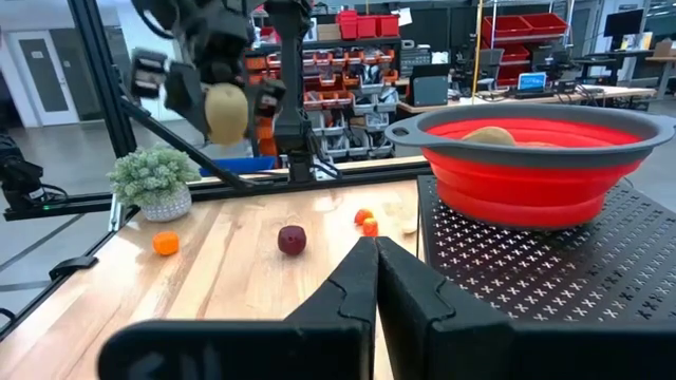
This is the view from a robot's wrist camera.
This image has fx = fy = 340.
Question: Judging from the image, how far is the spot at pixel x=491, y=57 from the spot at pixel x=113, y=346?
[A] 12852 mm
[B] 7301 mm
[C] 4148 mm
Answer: C

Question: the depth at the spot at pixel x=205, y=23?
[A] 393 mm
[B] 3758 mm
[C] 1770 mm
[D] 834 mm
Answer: A

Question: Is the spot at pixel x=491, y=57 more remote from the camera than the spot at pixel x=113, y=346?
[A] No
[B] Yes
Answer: B

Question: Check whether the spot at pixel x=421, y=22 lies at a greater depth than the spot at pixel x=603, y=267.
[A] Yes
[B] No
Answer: A

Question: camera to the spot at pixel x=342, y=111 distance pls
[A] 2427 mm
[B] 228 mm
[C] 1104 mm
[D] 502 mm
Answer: A

